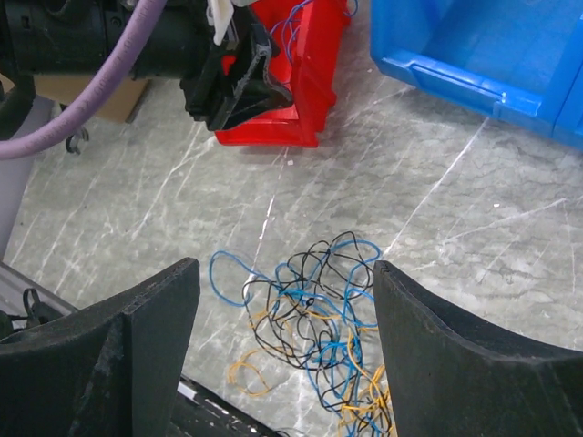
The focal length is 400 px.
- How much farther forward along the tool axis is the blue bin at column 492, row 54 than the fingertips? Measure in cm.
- 24.2 centimetres
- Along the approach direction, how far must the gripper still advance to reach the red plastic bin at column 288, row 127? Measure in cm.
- 22.3 centimetres
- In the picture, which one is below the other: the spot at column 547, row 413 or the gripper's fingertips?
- the spot at column 547, row 413
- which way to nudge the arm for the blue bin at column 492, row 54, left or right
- right
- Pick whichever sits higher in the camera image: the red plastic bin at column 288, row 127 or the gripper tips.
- the red plastic bin at column 288, row 127
